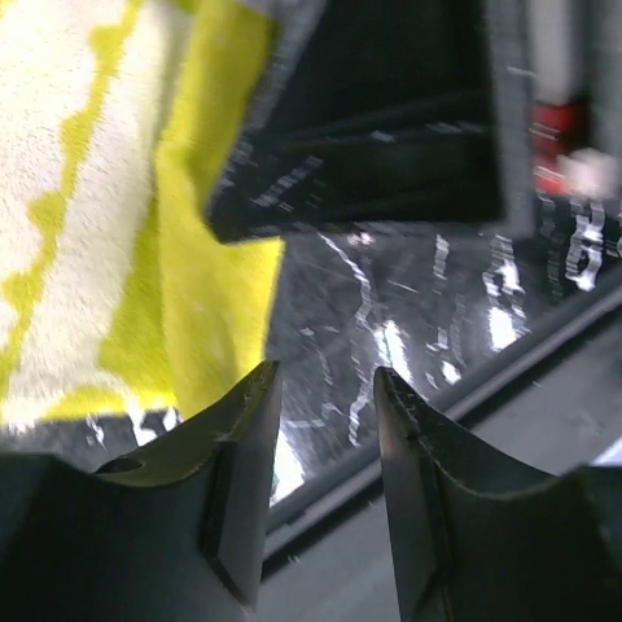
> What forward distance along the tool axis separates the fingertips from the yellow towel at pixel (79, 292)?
1.5cm
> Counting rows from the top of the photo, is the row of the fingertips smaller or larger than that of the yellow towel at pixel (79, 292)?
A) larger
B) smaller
A
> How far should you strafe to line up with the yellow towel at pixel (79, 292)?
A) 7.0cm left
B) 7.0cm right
A
